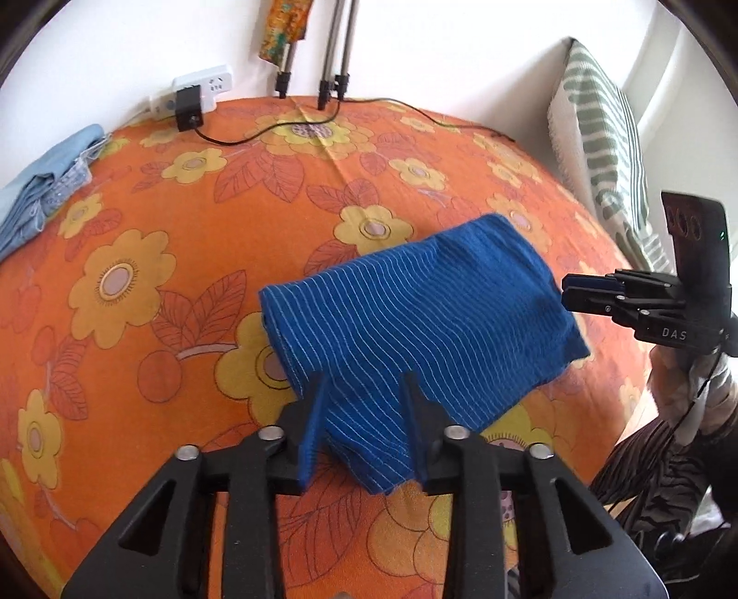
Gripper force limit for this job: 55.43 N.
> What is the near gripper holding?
The near gripper's jaws are open and don't appear to be gripping anything.
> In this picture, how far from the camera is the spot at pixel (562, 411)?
6.7 inches
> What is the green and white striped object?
It looks like a cushion or pillow leaning near the wall.
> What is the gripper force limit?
The gripper force limit is 55.43 N.
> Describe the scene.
A blue striped cloth lies folded on an orange surface covered with a flower and leaf pattern. Dark gripper jaws reach in from the bottom, and a gloved hand with another black device is at the right. A power strip, a black cable, some metal legs, a striped cushion and folded blue fabric are around the edges.
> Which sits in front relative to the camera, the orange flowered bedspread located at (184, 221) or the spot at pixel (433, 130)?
the orange flowered bedspread located at (184, 221)
